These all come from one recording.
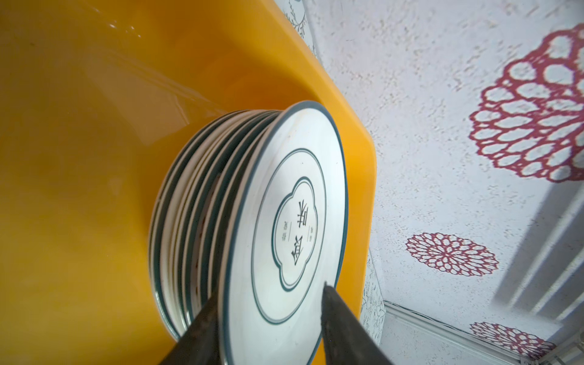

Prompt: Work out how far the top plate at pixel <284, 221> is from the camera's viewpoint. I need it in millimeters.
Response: ~134 millimetres

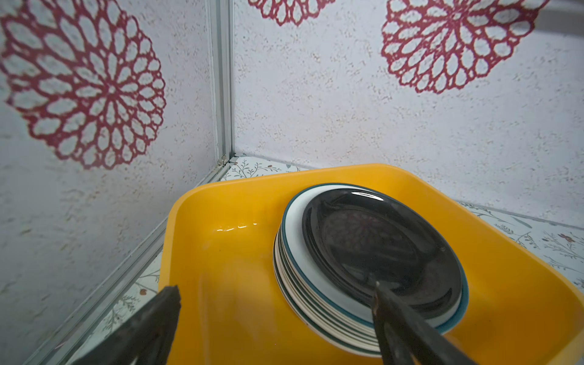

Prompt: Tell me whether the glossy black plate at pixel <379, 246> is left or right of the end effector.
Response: Right

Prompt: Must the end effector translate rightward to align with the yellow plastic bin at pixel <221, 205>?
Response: No

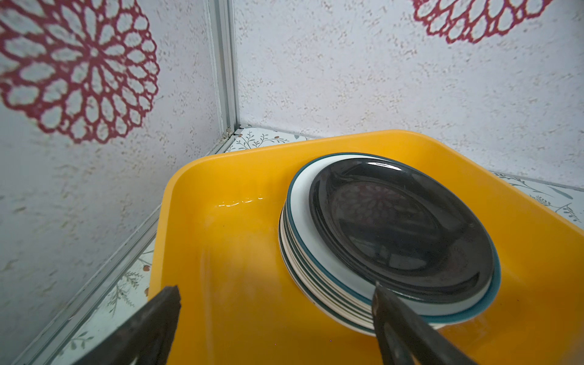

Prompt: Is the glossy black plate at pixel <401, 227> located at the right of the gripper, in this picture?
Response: Yes

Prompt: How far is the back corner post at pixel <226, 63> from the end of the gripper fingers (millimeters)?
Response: ~422 millimetres

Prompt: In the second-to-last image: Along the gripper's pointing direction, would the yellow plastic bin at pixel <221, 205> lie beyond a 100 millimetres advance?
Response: Yes

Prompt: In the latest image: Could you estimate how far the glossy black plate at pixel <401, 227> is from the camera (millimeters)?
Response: ~194 millimetres

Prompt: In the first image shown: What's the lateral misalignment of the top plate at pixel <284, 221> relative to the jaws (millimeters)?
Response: Right by 8 millimetres

